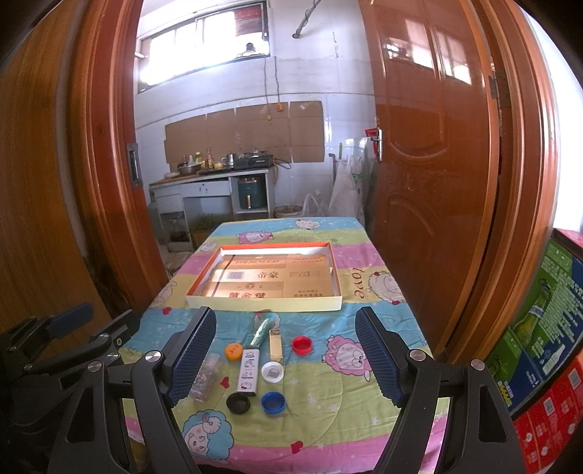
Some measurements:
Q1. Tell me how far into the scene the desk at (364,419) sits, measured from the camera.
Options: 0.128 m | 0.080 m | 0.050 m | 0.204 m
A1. 0.204 m

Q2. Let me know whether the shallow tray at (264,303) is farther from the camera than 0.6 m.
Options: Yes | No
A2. No

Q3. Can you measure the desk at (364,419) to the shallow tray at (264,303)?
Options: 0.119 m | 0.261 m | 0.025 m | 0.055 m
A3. 0.261 m

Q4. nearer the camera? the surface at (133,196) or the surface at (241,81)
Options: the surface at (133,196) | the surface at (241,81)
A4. the surface at (133,196)

